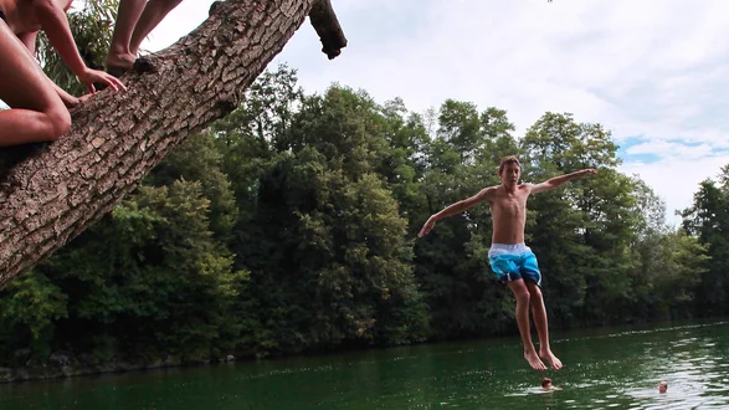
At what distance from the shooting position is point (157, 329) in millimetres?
34428

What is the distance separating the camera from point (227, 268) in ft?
115

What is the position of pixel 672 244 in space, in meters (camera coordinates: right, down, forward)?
(22.72, 2.88, 54.04)

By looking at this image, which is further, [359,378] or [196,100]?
[359,378]

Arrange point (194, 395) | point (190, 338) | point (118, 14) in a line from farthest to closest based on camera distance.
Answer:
1. point (190, 338)
2. point (194, 395)
3. point (118, 14)

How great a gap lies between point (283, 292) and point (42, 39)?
106 feet

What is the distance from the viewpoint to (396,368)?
25.0 metres

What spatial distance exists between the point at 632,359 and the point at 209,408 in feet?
43.1

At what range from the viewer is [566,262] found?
45.2 meters

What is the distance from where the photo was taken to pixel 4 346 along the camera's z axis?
30.4 metres

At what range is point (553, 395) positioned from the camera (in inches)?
624

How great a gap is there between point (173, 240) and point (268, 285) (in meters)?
6.51

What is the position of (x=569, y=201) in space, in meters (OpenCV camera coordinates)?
(12.91, -0.20, 45.96)

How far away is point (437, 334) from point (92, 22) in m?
37.1

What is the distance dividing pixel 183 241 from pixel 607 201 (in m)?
29.1

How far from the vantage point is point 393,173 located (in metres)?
46.9

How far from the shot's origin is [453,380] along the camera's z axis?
782 inches

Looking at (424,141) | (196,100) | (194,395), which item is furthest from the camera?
(424,141)

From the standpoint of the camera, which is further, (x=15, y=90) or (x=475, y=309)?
(x=475, y=309)

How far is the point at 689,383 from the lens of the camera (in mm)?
16452

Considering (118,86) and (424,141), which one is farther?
(424,141)

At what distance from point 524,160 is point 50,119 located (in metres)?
48.2

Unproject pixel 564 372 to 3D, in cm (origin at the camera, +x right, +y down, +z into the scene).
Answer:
(560, 468, 2052)
